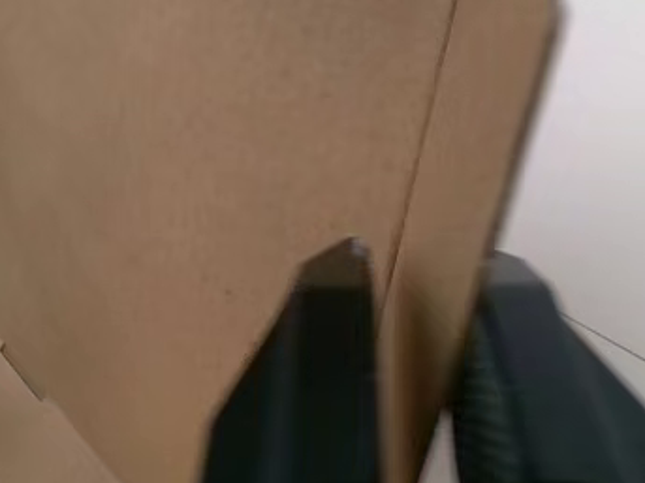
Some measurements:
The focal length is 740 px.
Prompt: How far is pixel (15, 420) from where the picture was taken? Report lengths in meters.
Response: 0.251 meters.

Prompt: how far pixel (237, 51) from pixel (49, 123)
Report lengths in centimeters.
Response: That's roughly 8.4 centimeters.

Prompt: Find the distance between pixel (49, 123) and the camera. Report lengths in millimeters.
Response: Estimated at 191 millimeters.

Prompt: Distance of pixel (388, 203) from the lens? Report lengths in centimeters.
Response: About 11.1 centimeters.

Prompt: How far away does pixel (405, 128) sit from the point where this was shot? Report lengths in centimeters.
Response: It's roughly 10.7 centimeters from the lens.

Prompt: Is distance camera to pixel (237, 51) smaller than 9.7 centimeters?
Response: no

